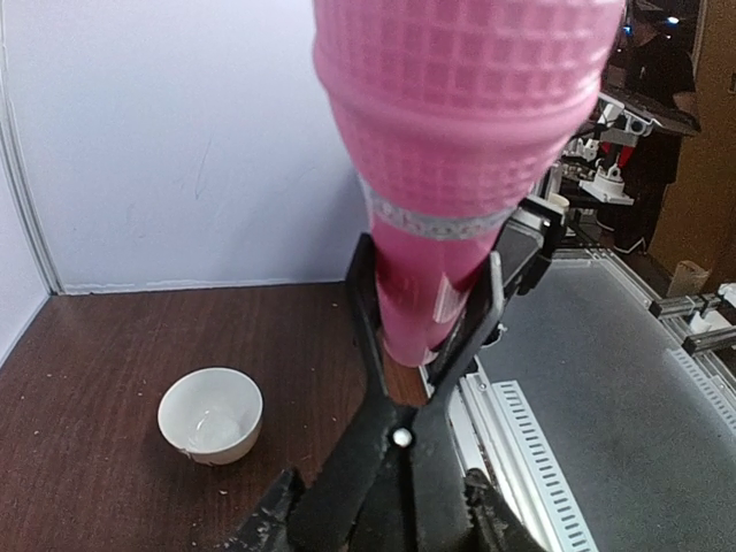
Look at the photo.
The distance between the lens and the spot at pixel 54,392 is 16.4 in.
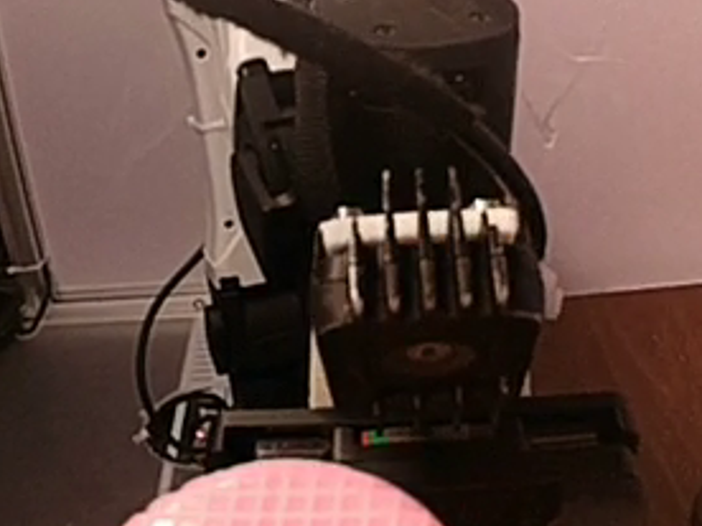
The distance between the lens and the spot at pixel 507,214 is 5.1 in.
